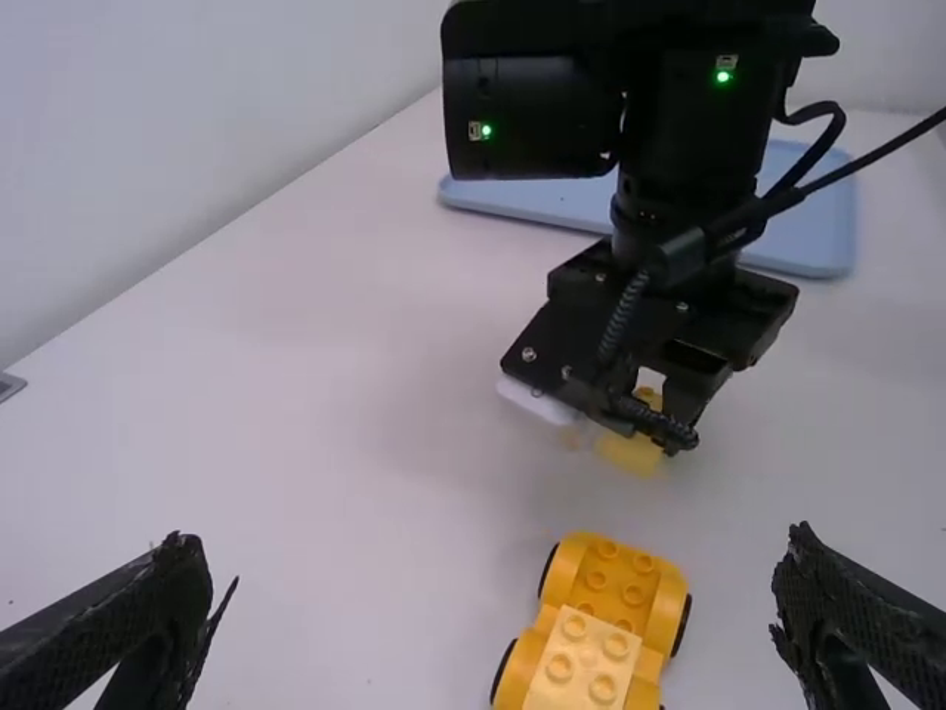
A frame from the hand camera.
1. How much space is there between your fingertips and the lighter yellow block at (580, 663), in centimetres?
13.6
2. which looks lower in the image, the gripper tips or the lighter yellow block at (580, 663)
the lighter yellow block at (580, 663)
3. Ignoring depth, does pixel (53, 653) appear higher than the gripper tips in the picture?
no
